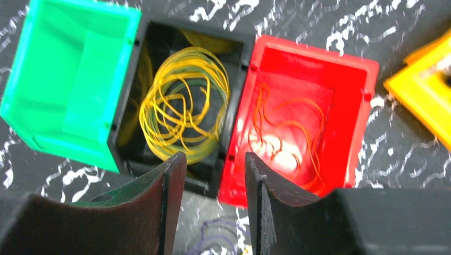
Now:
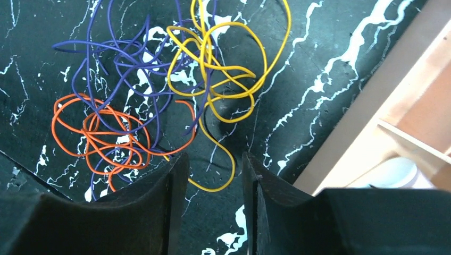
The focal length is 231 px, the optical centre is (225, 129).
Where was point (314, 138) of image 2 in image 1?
out of view
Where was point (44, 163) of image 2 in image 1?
out of view
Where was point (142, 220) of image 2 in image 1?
on the gripper
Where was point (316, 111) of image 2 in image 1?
out of view
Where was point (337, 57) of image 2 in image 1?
out of view
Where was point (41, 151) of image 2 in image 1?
out of view
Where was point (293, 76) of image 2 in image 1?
out of view
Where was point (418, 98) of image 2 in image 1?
out of view
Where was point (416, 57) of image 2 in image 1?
out of view
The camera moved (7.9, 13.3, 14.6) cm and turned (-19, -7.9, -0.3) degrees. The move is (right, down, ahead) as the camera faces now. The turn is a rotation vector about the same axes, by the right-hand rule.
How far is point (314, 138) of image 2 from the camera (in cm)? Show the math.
In image 1: out of view, so can't triangulate
Depth by eye ≈ 18.4 cm
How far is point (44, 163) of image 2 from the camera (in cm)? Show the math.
In image 1: out of view, so can't triangulate
Depth by eye ≈ 25.1 cm
